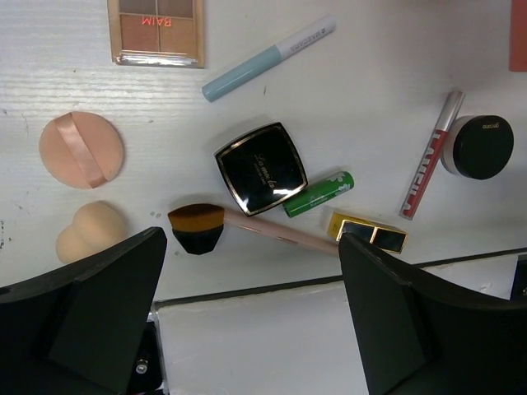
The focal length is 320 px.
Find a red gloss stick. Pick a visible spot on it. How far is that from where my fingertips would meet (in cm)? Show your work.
Where the fingertips would meet: at (250, 236), depth ≈ 14.9 cm
Red gloss stick: at (456, 96), depth ≈ 30.9 cm
Ahead = object depth - fingertip depth = 30.9 - 14.9 = 16.0 cm
Right of the fingertips ≈ 19.2 cm
Down from the fingertips ≈ -11.7 cm
Distance = sqrt(ahead^2 + right^2 + down^2) = sqrt(16.0^2 + 19.2^2 + (-11.7)^2) = 27.6 cm
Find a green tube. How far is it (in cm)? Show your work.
Position in the image: (338, 184)
Opposite edges: (284, 210), (351, 177)
Apparent size = sqrt((351 - 284)^2 + (210 - 177)^2) = 75 px
Real size ≈ 6.8 cm
Distance = focal length * real size / apparent size = 320 * 6.8 / 75 = 29.0 cm
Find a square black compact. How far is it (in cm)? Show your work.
Position in the image: (260, 166)
Opposite edges: (244, 134), (279, 203)
Apparent size = sqrt((279 - 244)^2 + (203 - 134)^2) = 77 px
Real size ≈ 6.6 cm
Distance = focal length * real size / apparent size = 320 * 6.6 / 77 = 27.4 cm
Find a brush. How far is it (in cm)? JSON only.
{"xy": [196, 224], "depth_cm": 26.5}
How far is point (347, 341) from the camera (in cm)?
35.2
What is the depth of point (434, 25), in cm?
29.3
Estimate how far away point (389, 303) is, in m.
0.09
